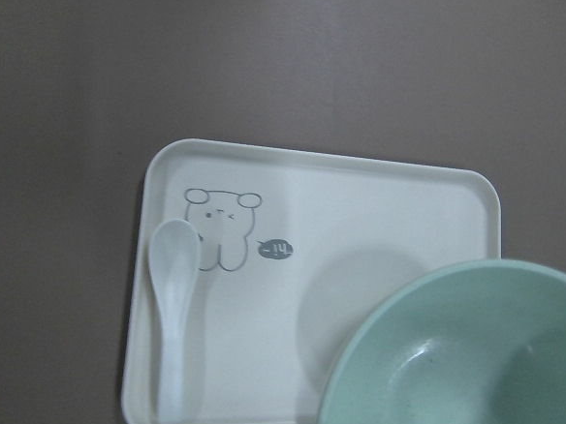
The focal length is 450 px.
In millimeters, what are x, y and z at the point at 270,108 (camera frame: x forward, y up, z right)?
(370, 85, -10)

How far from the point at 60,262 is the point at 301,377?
0.651 feet

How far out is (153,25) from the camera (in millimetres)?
353

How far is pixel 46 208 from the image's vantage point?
0.319m

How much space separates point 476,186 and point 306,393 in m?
0.235

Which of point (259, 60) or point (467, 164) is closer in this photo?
point (259, 60)

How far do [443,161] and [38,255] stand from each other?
33.8cm

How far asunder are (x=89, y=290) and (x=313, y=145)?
20.5 cm

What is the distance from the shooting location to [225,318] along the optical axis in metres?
0.342

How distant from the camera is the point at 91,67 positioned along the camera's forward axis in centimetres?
33.8

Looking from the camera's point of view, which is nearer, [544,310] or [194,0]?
[544,310]

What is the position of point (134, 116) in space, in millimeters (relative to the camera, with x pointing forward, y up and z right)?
(342, 72, -112)

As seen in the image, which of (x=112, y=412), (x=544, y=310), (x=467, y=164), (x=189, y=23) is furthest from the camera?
(x=467, y=164)

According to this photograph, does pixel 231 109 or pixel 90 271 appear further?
pixel 231 109

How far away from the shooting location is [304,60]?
0.383 m

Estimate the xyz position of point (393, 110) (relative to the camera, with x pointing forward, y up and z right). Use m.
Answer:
(0.400, 0.090, 0.098)

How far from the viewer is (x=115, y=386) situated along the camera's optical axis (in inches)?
12.50

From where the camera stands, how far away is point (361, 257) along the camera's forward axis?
1.234 feet

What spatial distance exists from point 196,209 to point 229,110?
84 millimetres

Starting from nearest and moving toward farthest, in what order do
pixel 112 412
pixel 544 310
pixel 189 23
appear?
pixel 544 310 → pixel 112 412 → pixel 189 23

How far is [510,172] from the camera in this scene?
426 millimetres

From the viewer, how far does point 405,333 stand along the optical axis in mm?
200

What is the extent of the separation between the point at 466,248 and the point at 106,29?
0.350 meters
